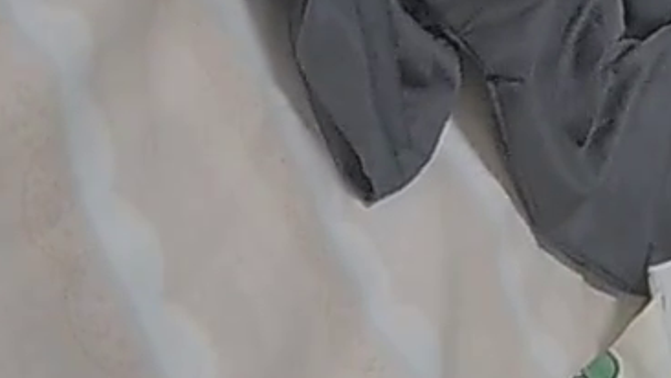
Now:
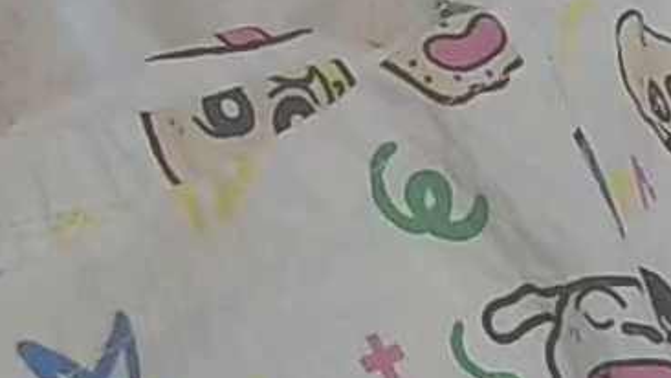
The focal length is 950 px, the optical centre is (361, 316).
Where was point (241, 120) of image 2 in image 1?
out of view
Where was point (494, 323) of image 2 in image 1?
out of view
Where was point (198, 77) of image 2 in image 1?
out of view
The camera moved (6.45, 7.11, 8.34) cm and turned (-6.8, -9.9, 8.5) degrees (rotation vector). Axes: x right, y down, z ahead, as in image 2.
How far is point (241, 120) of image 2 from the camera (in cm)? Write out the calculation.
Match in image 1: out of view, so can't triangulate
Estimated depth ≈ 15.4 cm
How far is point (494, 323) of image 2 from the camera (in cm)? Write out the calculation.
Match in image 1: out of view, so can't triangulate
Estimated depth ≈ 16.4 cm
